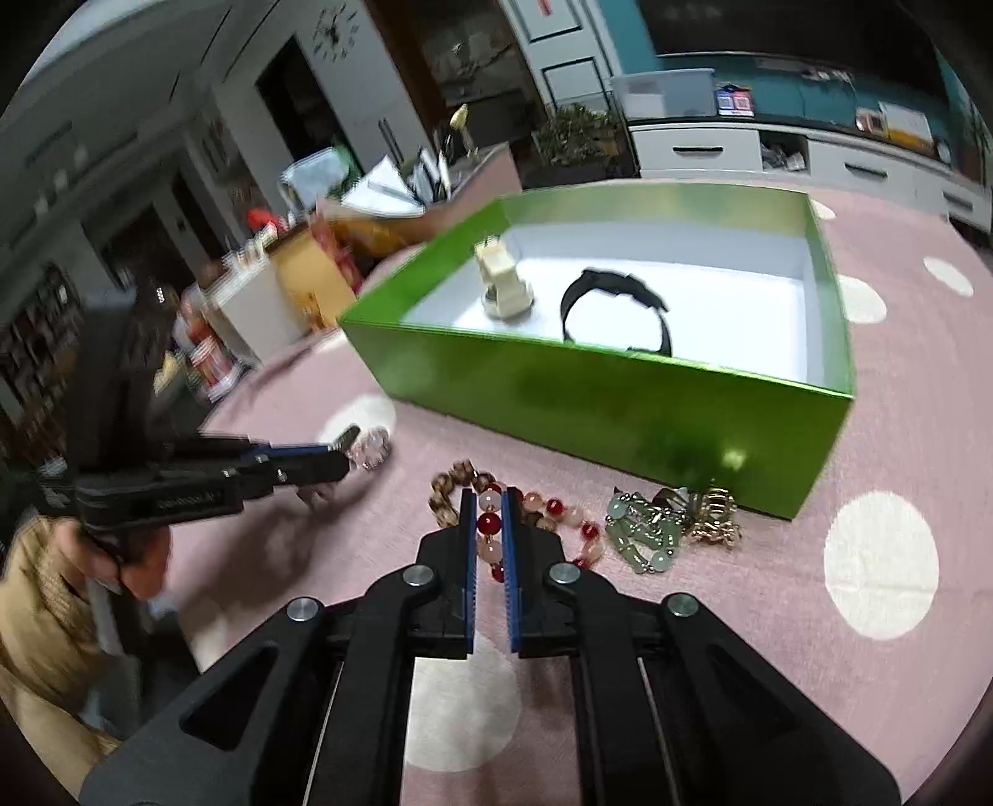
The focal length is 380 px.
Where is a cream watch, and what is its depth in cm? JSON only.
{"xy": [506, 286], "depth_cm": 26.2}
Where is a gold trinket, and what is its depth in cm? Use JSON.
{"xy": [714, 518], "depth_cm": 12.4}
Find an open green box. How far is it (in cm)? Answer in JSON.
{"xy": [621, 397], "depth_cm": 13.2}
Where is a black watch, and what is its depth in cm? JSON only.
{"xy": [615, 310], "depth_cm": 25.7}
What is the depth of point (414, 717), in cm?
11.7
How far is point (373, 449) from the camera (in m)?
0.227
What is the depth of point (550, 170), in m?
1.600
